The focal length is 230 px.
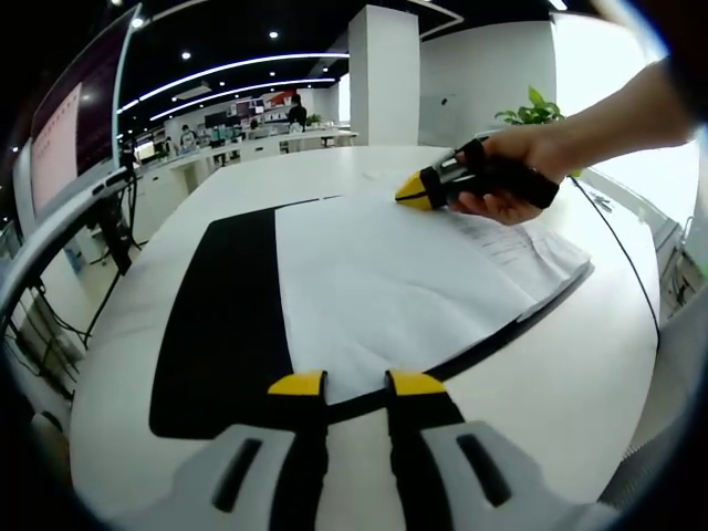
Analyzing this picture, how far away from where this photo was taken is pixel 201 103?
13.715 feet

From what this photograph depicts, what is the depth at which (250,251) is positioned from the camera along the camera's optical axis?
238mm

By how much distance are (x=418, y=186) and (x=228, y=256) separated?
237mm

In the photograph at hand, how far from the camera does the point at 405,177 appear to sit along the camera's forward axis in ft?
1.548

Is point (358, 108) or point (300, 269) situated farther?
point (358, 108)

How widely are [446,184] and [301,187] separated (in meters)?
0.283

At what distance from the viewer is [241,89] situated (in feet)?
14.382

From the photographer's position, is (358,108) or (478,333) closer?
(478,333)

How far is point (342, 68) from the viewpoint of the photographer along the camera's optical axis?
4584 mm

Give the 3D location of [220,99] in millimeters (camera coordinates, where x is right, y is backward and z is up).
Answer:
(-3708, -4323, 4553)

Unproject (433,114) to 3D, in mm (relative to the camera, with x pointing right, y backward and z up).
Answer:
(1162, -2857, 2291)

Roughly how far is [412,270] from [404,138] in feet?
9.841

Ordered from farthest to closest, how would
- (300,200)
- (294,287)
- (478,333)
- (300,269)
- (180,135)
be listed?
(180,135)
(300,200)
(300,269)
(294,287)
(478,333)

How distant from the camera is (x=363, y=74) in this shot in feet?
6.895

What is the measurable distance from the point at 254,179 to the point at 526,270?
22.98 inches

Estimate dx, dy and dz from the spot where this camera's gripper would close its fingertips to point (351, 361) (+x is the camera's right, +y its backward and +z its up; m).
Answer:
(-0.007, -0.014, 0.002)

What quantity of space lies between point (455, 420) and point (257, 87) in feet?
23.710

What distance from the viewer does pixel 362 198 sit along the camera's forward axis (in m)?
0.337

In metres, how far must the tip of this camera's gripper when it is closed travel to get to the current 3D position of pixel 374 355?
0.019

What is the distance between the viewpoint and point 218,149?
198.9 cm

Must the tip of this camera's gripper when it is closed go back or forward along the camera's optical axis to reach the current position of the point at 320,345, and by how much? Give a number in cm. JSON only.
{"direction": "forward", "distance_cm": 2.4}

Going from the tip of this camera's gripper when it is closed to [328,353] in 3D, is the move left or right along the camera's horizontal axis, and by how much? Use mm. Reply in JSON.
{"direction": "left", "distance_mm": 21}

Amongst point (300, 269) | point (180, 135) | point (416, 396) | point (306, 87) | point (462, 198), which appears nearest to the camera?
point (416, 396)

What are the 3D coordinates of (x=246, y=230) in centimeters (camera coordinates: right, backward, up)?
(-14.5, -28.1, 4.6)

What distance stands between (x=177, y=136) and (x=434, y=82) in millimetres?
5841

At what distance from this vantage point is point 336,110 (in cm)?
556.0

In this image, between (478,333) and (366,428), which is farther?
(478,333)
